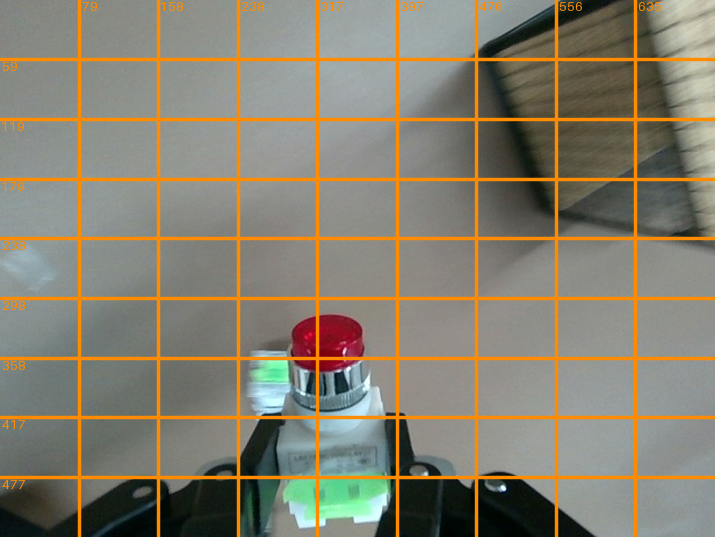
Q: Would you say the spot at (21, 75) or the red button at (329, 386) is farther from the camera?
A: spot at (21, 75)
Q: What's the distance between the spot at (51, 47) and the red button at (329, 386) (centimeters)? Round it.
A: 32
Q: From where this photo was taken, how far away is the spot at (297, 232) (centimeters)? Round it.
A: 36
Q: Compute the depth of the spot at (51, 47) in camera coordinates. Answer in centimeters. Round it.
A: 29
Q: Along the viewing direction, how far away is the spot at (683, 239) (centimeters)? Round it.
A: 28
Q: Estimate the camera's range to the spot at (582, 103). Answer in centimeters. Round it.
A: 30
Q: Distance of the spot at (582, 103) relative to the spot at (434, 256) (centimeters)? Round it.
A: 17
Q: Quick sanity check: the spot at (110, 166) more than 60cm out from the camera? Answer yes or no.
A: No
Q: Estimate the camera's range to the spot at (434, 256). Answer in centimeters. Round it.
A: 39
